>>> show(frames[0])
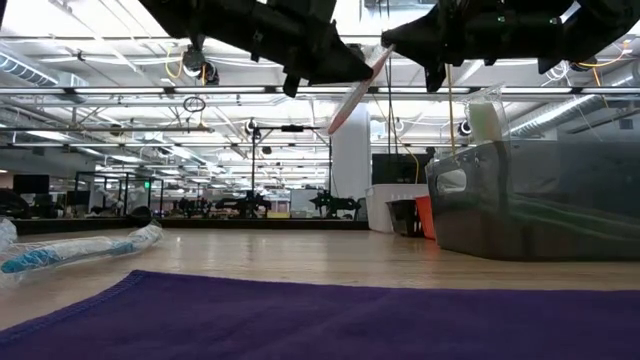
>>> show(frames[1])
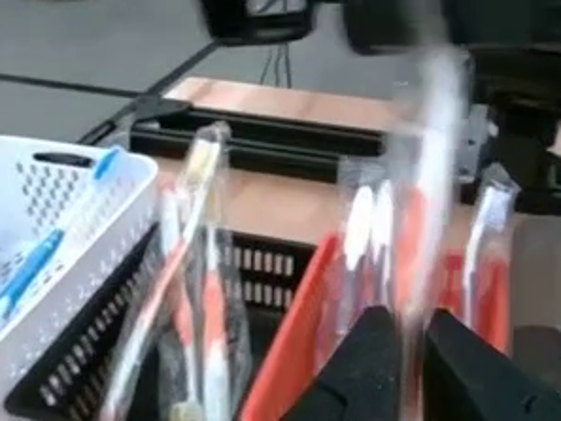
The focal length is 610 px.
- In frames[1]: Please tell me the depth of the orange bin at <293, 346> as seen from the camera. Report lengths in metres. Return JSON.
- {"estimate_m": 0.317}
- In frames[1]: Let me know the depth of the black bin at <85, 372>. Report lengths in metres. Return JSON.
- {"estimate_m": 0.333}
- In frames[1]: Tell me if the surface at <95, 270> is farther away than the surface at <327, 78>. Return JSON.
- {"estimate": false}
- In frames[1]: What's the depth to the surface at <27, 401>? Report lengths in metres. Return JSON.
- {"estimate_m": 0.297}
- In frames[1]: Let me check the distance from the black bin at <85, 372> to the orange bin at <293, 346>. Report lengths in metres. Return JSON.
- {"estimate_m": 0.111}
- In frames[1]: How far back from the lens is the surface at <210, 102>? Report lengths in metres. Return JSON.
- {"estimate_m": 0.677}
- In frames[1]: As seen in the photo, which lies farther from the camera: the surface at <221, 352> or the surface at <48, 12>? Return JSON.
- {"estimate": "surface at <48, 12>"}
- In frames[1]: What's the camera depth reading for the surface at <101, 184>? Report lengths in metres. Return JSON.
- {"estimate_m": 0.418}
